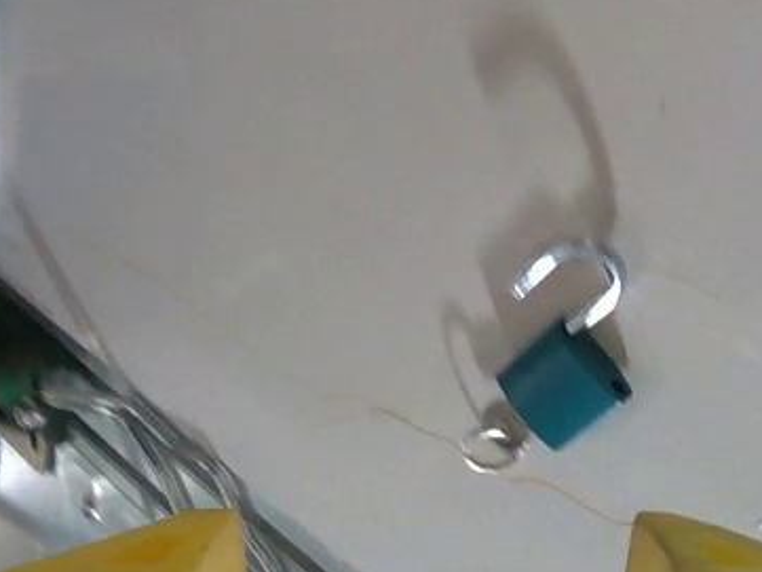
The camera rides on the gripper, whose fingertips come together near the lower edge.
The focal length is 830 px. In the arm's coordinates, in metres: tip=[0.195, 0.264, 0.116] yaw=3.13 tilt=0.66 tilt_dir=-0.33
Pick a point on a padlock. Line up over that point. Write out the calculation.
Padlock: at (562, 383)
Where the gripper would land: (731, 304)
Offset right in the picture ~ -0.034 m
Offset up in the picture ~ -0.024 m
Picture right, in the arm's axes = (cos(yaw), sin(yaw)) = (cos(3.13), sin(3.13)) = (-1.000, 0.012)
Picture up, in the arm's axes = (-sin(yaw), cos(yaw)) = (-0.012, -1.000)
Move = offset right * picture right + offset up * picture up = -0.034 * (-1.000, 0.012) + (-0.024) * (-0.012, -1.000) = (0.034, 0.024) m
New position = tip + move = (0.195, 0.264) + (0.034, 0.024) = (0.229, 0.288) m
Distance to move = sqrt(0.034**2 + 0.024**2) = 0.042 m
Lined up to begin with (within 0.02 m)? 0.042 >= 0.02, so no
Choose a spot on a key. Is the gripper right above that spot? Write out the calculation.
Key: at (488, 442)
Where the gripper would land: (731, 304)
Offset right in the picture ~ -0.060 m
Offset up in the picture ~ -0.053 m
Picture right, in the arm's axes = (cos(yaw), sin(yaw)) = (cos(3.13), sin(3.13)) = (-1.000, 0.012)
Picture up, in the arm's axes = (-sin(yaw), cos(yaw)) = (-0.012, -1.000)
Move = offset right * picture right + offset up * picture up = -0.060 * (-1.000, 0.012) + (-0.053) * (-0.012, -1.000) = (0.061, 0.052) m
New position = tip + move = (0.195, 0.264) + (0.061, 0.052) = (0.256, 0.316) m
Distance to move = sqrt(0.061**2 + 0.052**2) = 0.080 m
Lined up (within 0.02 m)? 0.080 >= 0.02, so no
